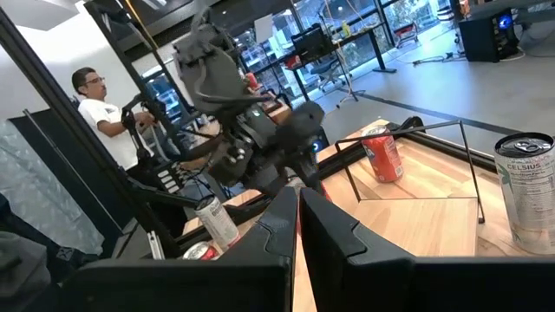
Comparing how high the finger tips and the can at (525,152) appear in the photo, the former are lower.
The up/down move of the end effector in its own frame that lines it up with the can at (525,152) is 1.9 inches down.
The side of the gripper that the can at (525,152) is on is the right.
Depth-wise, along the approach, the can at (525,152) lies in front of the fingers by 7.5 inches.
